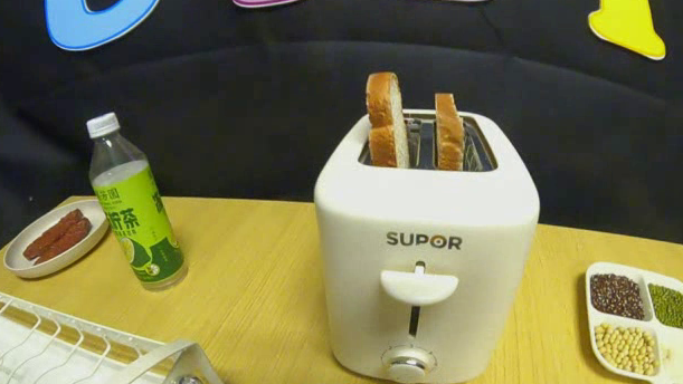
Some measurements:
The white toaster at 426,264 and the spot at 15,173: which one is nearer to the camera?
The white toaster at 426,264.
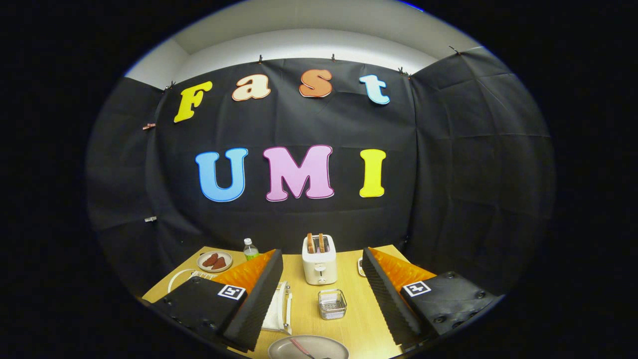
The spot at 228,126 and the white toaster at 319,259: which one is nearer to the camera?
The white toaster at 319,259.
